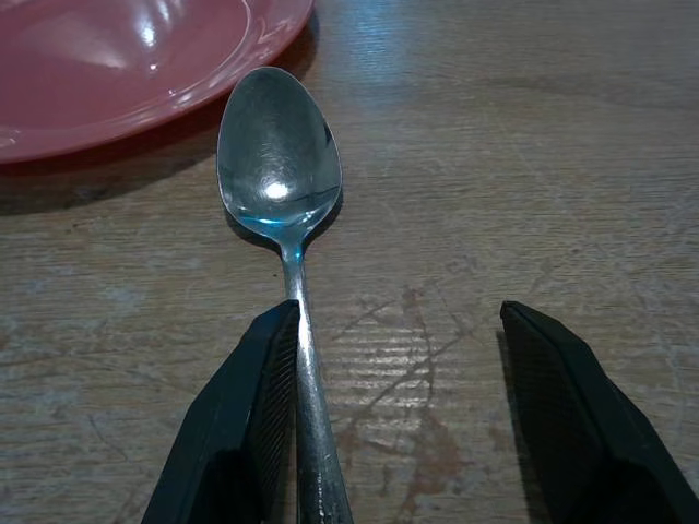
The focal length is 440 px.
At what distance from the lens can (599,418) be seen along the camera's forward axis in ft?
0.226

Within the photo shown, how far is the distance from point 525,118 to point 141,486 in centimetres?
16.1

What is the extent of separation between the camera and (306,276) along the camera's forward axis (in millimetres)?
123

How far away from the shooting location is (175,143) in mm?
151

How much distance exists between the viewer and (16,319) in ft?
0.374

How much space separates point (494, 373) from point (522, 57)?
0.456 feet

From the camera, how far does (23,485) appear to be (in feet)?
0.303

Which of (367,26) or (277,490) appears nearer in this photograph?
(277,490)

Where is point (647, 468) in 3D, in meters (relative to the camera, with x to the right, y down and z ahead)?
(0.042, 0.030, 0.063)

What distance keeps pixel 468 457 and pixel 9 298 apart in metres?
0.123

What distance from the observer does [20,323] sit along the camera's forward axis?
4.46 inches

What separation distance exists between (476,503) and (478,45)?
6.81 inches

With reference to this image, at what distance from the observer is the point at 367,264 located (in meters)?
0.126

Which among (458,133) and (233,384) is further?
(458,133)

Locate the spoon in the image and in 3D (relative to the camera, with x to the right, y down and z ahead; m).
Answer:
(279, 180), at (-0.021, -0.022, 0.128)

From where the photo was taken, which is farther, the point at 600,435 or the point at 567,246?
the point at 567,246

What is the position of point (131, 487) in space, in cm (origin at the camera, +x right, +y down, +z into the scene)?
(-4.6, 4.8, 9.2)

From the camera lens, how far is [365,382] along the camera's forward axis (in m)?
0.106
